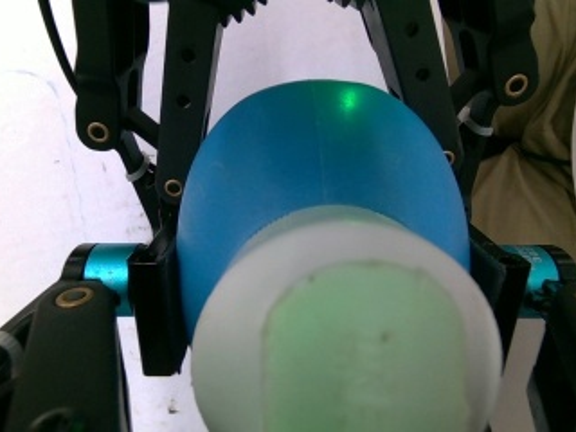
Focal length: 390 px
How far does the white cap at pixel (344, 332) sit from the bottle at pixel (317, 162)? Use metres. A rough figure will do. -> 0.03 meters.
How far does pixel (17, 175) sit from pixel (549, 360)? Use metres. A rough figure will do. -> 0.36 meters.
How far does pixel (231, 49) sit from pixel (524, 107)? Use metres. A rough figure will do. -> 0.34 meters.
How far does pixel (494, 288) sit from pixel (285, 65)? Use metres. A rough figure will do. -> 0.26 meters.
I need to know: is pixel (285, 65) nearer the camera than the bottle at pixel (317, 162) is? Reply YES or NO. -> NO.
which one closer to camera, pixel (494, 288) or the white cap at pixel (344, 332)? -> The white cap at pixel (344, 332).
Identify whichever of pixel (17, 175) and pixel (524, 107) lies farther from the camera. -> Pixel (524, 107).
